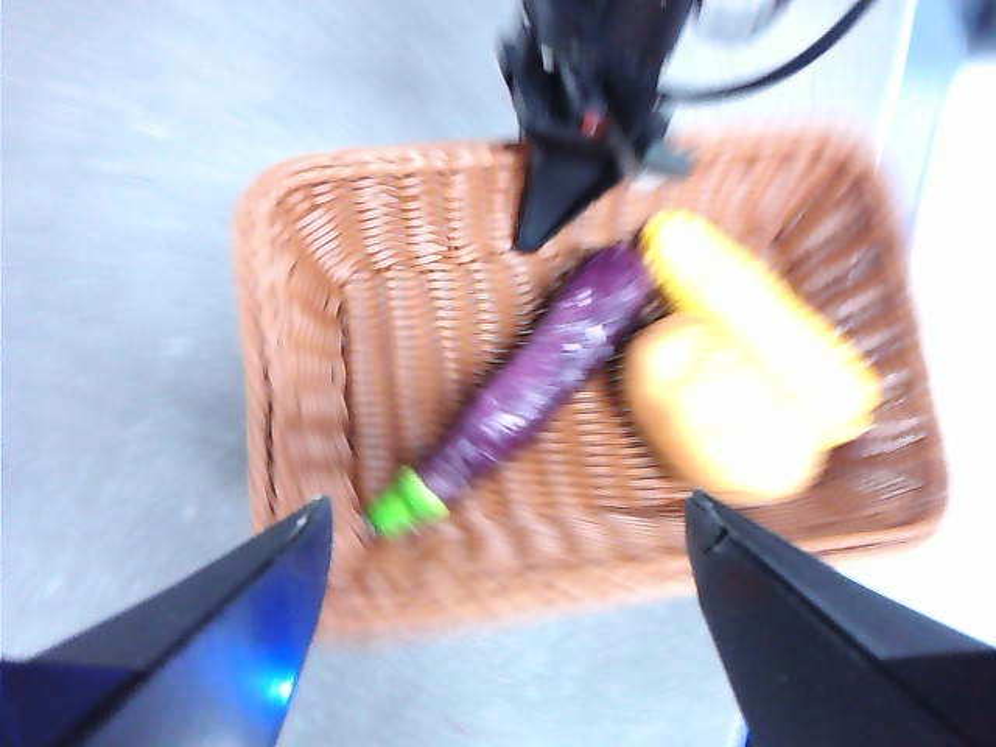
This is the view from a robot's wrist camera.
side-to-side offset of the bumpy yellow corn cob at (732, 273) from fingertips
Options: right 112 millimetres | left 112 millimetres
right 112 millimetres

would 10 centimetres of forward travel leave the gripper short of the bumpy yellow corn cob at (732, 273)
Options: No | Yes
Yes

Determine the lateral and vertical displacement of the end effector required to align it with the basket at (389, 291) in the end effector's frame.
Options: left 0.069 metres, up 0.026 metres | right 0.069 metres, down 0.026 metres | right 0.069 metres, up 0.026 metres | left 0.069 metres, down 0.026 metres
left 0.069 metres, down 0.026 metres

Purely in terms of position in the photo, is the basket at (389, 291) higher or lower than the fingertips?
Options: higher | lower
higher

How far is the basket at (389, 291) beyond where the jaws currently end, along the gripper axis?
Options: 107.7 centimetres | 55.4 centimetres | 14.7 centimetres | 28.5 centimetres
28.5 centimetres

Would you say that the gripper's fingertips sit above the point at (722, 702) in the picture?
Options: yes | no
yes

